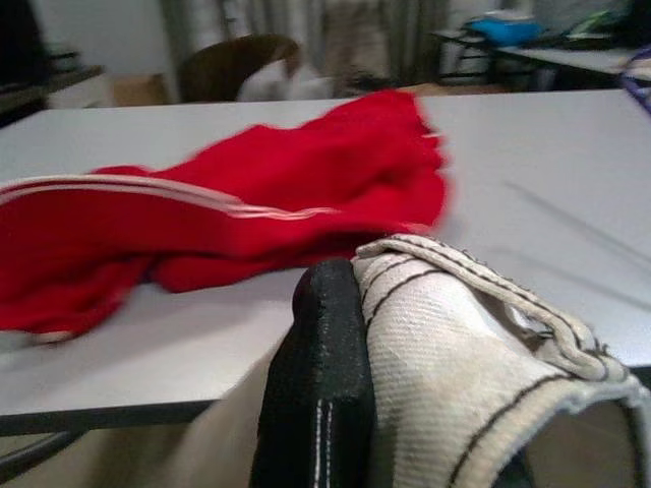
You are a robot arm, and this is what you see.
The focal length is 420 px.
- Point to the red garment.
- <254, 193>
